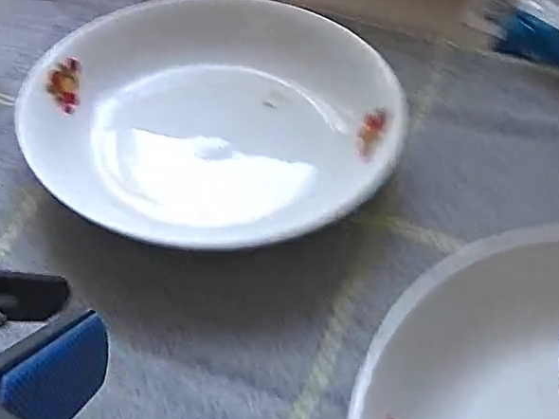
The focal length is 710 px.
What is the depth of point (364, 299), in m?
0.288
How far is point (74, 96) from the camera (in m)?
0.343
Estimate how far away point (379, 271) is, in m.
0.300
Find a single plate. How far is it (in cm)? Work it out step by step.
Position in the image: (209, 123)
Endpoints: (14, 122), (407, 122)
Size in the image = 407 - 14 = 393 px
Actual size ≈ 18.1 cm
Distance from the camera = focal length · actual size / size in the image = 710 · 18.1 / 393 = 32.7 cm
